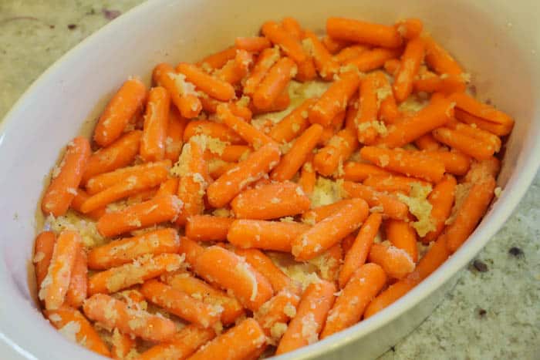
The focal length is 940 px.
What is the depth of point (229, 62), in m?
0.570
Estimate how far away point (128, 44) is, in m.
0.541
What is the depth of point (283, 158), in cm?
53.3
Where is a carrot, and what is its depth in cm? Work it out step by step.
Location: (133, 273)
Endpoints: (88, 287), (181, 257)
Span in pixels = sqrt((181 - 88)**2 + (287 - 257)**2) = 98 px
True span ~ 5.0 cm
Depth = focal length * true span / span in pixels = 940 * 5.0 / 98 = 48.0 cm
